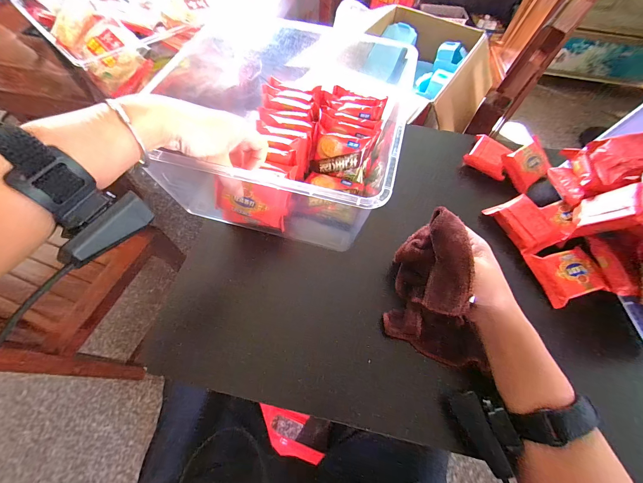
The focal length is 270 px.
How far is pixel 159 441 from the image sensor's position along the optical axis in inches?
17.63

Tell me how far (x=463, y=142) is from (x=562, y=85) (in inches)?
91.31

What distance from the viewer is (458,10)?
2.138 meters

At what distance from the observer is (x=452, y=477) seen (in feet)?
2.873

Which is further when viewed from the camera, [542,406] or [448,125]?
[448,125]

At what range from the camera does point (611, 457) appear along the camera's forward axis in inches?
9.01

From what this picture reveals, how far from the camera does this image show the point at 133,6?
0.538m

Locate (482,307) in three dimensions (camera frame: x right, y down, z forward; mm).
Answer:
(165, 67, 280)

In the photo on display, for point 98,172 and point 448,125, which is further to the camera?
point 448,125

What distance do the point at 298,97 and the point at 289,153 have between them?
131mm

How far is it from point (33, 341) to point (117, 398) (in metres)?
0.432

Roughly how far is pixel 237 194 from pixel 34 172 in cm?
17.6

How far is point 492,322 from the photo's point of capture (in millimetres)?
274

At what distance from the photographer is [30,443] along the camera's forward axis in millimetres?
876

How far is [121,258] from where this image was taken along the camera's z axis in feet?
2.450

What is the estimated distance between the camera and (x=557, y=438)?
0.766 feet

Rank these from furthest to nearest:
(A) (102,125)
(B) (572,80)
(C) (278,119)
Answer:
1. (B) (572,80)
2. (C) (278,119)
3. (A) (102,125)

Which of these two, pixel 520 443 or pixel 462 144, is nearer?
pixel 520 443

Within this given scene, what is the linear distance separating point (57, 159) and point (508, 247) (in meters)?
0.509

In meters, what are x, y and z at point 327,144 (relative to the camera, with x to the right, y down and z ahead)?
(0.009, -0.146, 0.415)

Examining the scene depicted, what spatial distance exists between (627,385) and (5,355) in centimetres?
114.1

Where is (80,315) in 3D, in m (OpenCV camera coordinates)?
(-0.600, 0.185, 0.681)

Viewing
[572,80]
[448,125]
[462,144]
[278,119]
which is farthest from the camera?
[572,80]
